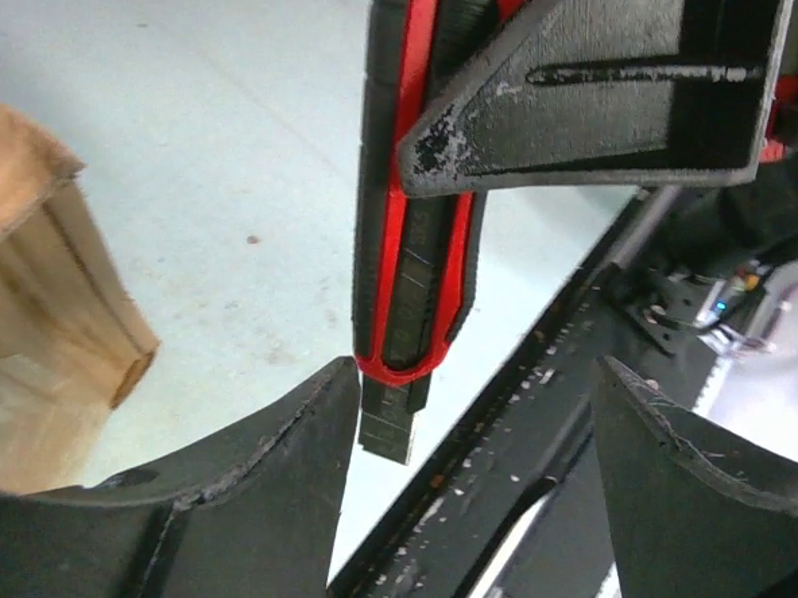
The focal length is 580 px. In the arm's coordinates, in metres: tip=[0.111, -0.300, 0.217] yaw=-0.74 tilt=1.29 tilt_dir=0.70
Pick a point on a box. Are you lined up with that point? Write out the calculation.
Box: at (33, 344)
Spot straight below the gripper: (326, 454)
Offset right in the picture ≈ -0.114 m
Offset up in the picture ≈ 0.014 m
Picture right, in the arm's axes = (cos(yaw), sin(yaw)) = (cos(-0.74), sin(-0.74)) = (0.738, -0.674)
Picture up, in the arm's axes = (-sin(yaw), cos(yaw)) = (0.674, 0.738)
Move = offset right * picture right + offset up * picture up = -0.114 * (0.738, -0.674) + 0.014 * (0.674, 0.738) = (-0.075, 0.087) m
Goal = tip + move = (0.111, -0.300) + (-0.075, 0.087) = (0.036, -0.213) m
Distance to move = sqrt((-0.075)^2 + 0.087^2) = 0.115 m
Lined up (within 0.02 m)? 0.115 >= 0.02, so no
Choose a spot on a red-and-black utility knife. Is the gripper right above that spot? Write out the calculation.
Red-and-black utility knife: at (438, 15)
Spot straight below the gripper: (326, 454)
Offset right in the picture ≈ -0.030 m (as if seen from straight overhead; perspective puts the point's pixel right of the landing spot)
Offset up in the picture ≈ 0.059 m
Picture right, in the arm's axes = (cos(yaw), sin(yaw)) = (cos(-0.74), sin(-0.74)) = (0.738, -0.674)
Picture up, in the arm's axes = (-sin(yaw), cos(yaw)) = (0.674, 0.738)
Move = offset right * picture right + offset up * picture up = -0.030 * (0.738, -0.674) + 0.059 * (0.674, 0.738) = (0.018, 0.064) m
Goal = tip + move = (0.111, -0.300) + (0.018, 0.064) = (0.129, -0.236) m
Distance to move = sqrt(0.018^2 + 0.064^2) = 0.066 m
Lined up (within 0.02 m)? 0.066 >= 0.02, so no
